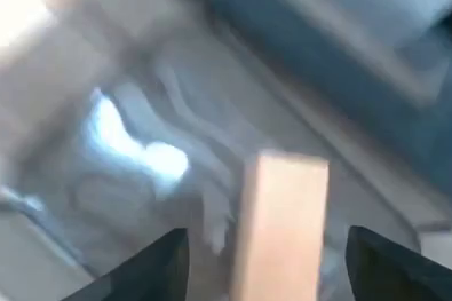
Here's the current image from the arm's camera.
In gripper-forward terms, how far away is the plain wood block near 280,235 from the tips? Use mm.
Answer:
28 mm
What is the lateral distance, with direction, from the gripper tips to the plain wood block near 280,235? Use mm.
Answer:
Right 6 mm
